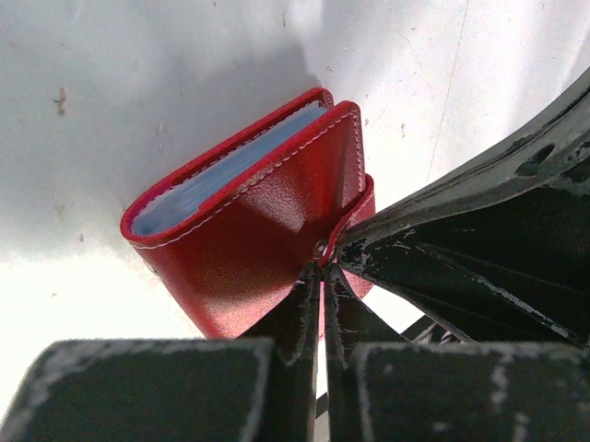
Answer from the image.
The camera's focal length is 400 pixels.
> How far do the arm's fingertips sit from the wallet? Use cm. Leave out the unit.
4.8
